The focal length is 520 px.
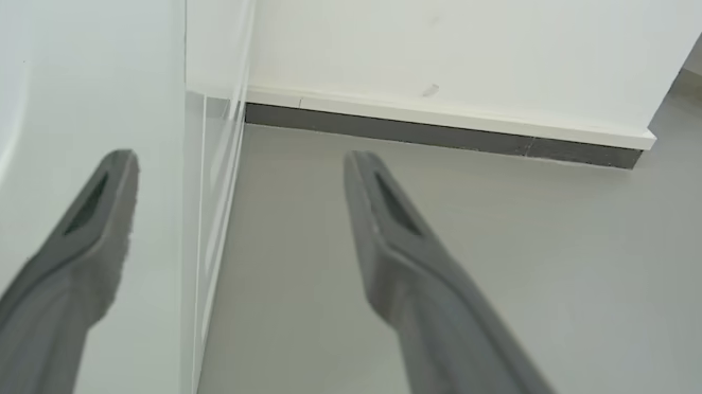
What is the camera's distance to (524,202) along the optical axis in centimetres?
88.9

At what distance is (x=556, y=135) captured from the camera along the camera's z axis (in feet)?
3.066

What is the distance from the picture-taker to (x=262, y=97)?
873 millimetres

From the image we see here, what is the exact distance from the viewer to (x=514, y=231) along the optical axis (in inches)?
32.90

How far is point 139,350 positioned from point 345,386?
0.995 feet

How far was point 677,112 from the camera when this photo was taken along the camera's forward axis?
119.7cm

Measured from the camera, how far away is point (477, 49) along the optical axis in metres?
0.843

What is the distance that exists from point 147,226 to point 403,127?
2.324 ft

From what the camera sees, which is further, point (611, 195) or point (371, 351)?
point (611, 195)

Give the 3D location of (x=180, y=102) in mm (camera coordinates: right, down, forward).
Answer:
(-72, -40, 213)

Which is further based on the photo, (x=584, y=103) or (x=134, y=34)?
(x=584, y=103)

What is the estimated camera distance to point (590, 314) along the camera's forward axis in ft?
2.436

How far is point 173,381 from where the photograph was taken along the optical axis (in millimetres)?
361

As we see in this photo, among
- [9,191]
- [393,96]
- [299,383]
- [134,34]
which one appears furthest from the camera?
[393,96]

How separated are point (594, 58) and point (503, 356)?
0.889 meters

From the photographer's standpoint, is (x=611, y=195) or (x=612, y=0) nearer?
(x=612, y=0)

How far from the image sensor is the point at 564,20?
820 millimetres

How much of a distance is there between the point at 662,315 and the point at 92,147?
758 millimetres

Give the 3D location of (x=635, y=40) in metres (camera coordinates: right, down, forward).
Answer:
(0.412, -0.233, 0.846)

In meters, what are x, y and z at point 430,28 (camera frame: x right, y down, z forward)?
(0.118, -0.258, 0.816)

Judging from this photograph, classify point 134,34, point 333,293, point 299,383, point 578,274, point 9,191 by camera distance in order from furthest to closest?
point 578,274 → point 333,293 → point 299,383 → point 9,191 → point 134,34

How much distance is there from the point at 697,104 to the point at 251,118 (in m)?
0.968

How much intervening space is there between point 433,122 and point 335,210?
243 millimetres
